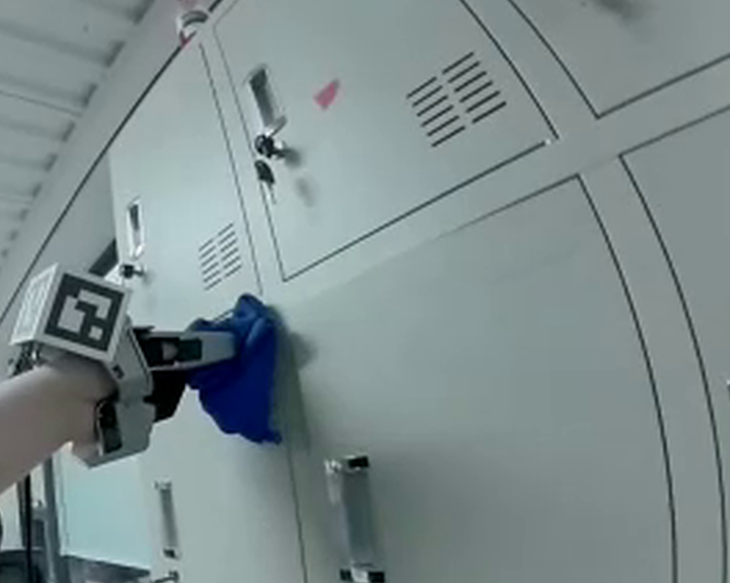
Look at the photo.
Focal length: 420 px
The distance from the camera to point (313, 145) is 44 centimetres.
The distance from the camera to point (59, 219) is 184 centimetres.
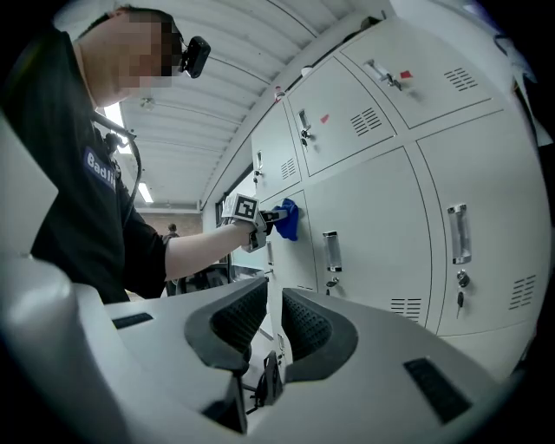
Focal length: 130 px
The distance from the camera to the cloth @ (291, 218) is 43 centimetres.
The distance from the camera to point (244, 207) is 33 centimetres.
